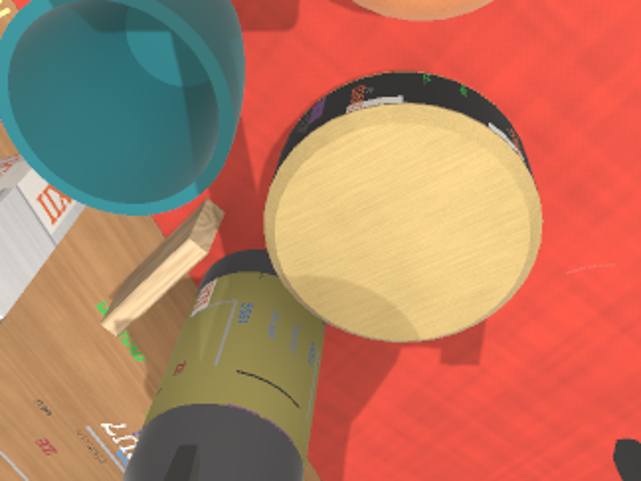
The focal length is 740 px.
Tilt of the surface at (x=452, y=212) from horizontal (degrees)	0
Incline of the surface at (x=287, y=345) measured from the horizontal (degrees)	90
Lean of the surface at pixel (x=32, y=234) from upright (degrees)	0
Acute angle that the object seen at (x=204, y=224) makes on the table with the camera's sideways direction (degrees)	46
